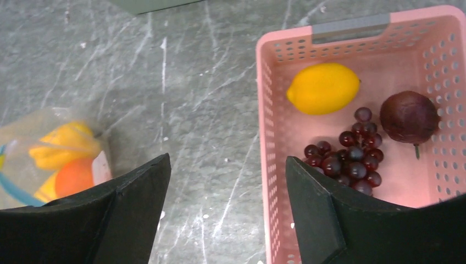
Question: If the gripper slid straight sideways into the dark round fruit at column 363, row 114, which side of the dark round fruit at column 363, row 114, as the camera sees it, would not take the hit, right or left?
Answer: right

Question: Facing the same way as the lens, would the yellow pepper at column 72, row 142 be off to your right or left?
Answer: left

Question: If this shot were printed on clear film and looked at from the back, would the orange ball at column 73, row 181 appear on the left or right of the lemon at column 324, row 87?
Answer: right

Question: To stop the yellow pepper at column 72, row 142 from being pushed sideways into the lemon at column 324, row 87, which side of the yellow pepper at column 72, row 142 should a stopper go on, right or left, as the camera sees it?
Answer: right

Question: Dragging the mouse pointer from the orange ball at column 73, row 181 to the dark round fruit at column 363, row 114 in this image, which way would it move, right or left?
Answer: right

